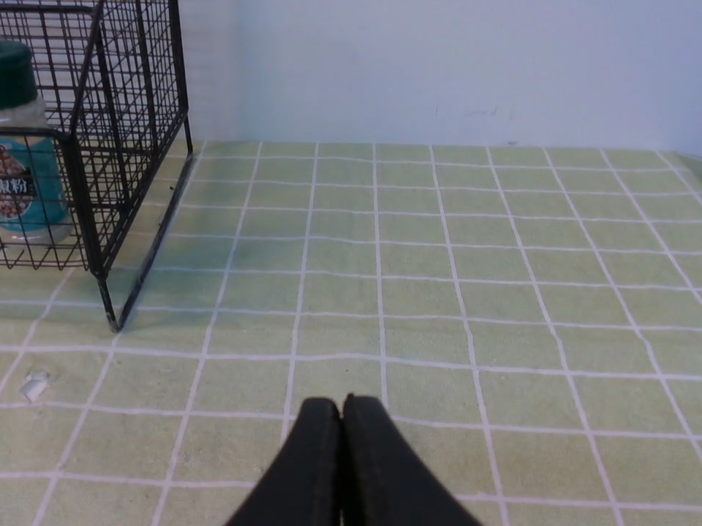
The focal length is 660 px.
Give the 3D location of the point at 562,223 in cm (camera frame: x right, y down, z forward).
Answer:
(14.7, -2.8, 47.2)

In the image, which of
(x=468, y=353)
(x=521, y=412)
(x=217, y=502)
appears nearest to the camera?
(x=217, y=502)

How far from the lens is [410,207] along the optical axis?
0.483 m

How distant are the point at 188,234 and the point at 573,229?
0.865 ft

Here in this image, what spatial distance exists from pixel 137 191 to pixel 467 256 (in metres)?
0.212

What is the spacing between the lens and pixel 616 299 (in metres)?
0.402

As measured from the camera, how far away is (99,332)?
1.181 feet

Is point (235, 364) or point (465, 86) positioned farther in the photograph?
point (465, 86)

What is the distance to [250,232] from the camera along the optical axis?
449mm

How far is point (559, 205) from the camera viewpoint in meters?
0.491

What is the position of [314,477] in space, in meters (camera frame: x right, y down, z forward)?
(-0.005, 0.028, 0.086)

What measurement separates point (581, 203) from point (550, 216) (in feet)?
0.106

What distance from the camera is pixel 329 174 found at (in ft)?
1.705

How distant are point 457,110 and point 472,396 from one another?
29.5cm

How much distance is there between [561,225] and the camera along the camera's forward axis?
0.468m

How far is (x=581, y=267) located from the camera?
429mm

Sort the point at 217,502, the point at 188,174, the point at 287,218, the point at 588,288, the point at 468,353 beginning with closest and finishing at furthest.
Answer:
the point at 217,502 < the point at 468,353 < the point at 588,288 < the point at 287,218 < the point at 188,174

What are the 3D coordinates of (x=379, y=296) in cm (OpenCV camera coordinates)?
(1.7, 2.0, 39.6)

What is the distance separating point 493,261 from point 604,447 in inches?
5.95

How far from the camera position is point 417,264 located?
0.426 m

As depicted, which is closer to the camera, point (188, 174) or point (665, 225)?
point (665, 225)

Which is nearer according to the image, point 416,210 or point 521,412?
point 521,412

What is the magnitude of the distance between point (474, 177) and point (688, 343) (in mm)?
205
